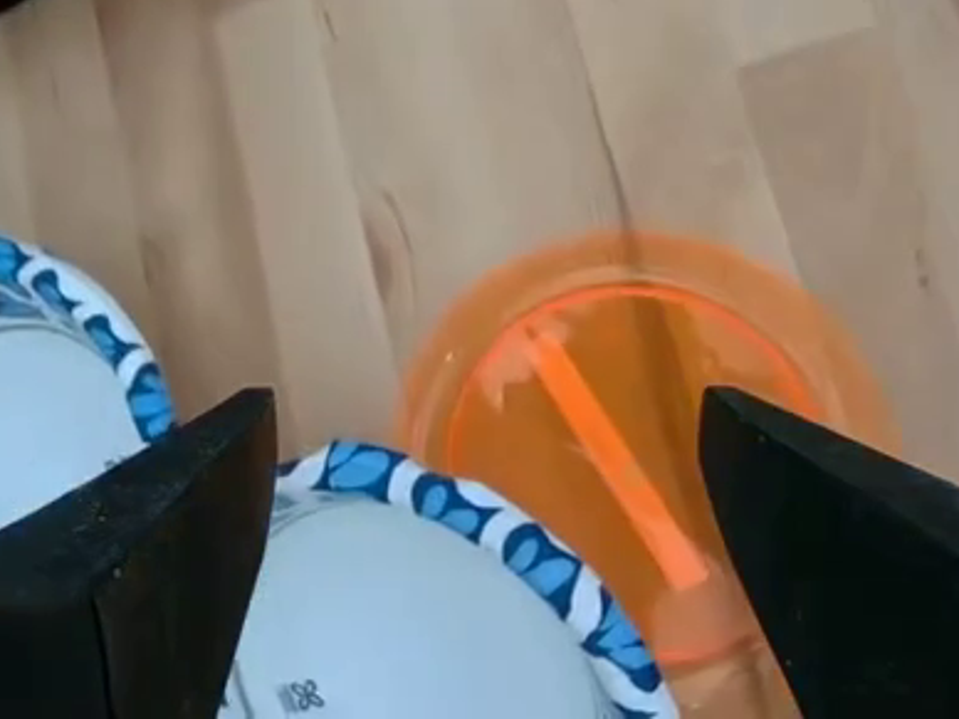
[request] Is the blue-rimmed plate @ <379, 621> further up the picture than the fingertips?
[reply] No.
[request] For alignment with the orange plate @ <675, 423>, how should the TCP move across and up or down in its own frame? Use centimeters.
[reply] It's 7.2 centimeters right and 7.9 centimeters down in the gripper's frame.
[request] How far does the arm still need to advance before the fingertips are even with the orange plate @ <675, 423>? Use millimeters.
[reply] About 131 millimeters.
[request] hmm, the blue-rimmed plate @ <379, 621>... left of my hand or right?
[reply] Left, I think.
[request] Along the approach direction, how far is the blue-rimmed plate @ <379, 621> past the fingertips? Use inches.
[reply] 4.6 inches forward.
